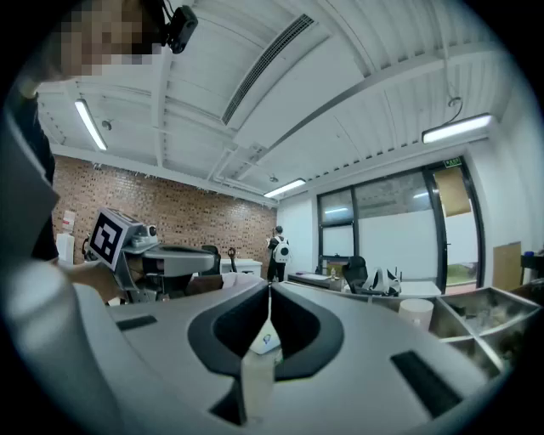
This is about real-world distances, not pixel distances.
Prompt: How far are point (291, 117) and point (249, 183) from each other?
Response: Somewhere around 2.64 m.

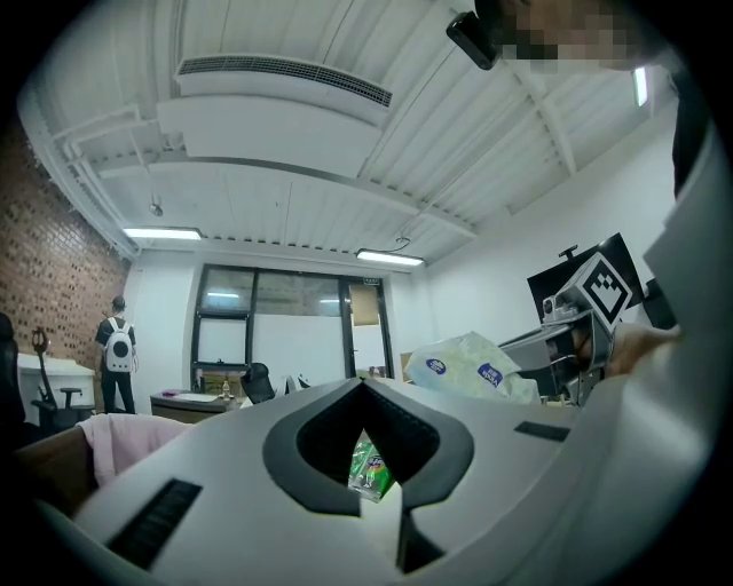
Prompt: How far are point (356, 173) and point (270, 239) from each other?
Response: Somewhere around 2.01 m.

